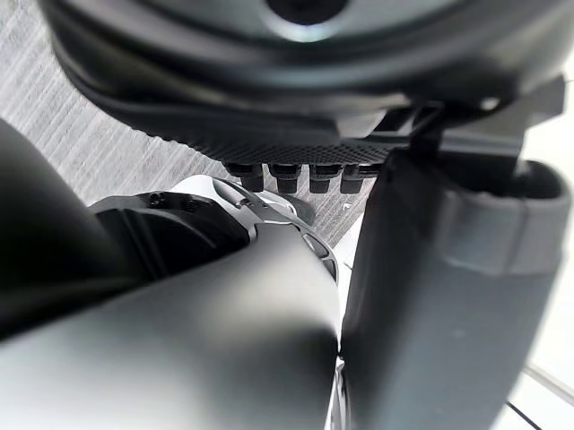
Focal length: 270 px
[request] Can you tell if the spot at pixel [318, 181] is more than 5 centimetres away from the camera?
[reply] yes
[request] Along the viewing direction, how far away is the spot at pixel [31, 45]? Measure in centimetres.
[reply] 49.8
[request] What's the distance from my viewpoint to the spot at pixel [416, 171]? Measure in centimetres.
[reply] 4.9
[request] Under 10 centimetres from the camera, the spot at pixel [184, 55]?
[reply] yes
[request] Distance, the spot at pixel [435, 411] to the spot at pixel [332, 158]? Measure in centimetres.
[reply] 6.5
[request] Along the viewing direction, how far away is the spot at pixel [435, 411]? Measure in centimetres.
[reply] 5.7
